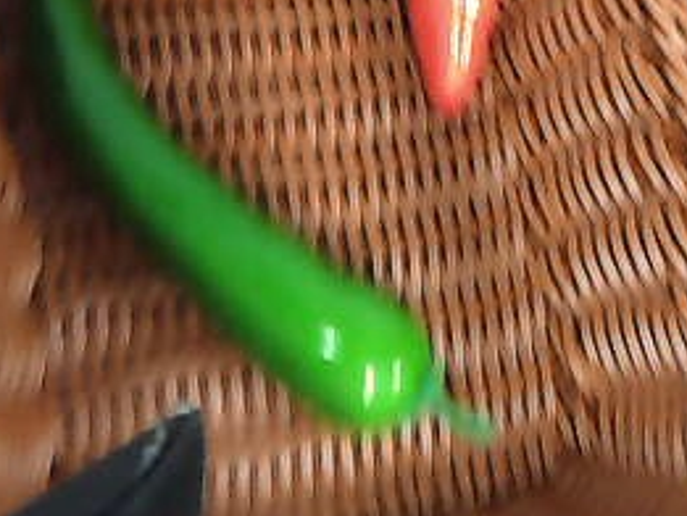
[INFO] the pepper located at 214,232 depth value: 280 mm
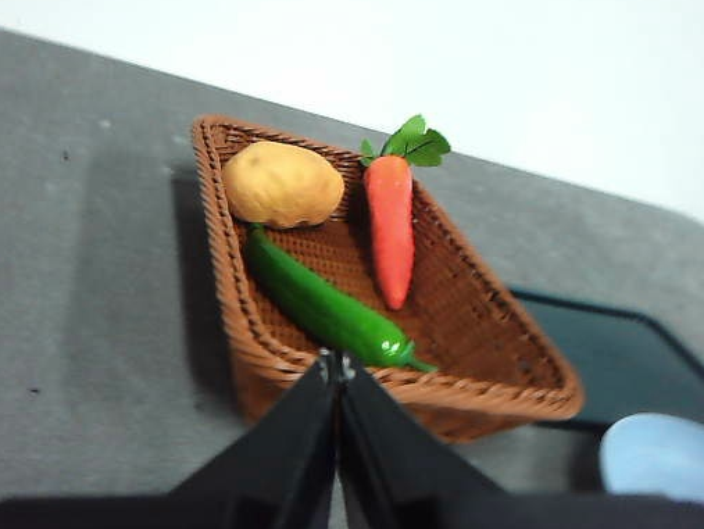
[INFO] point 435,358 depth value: 403 mm
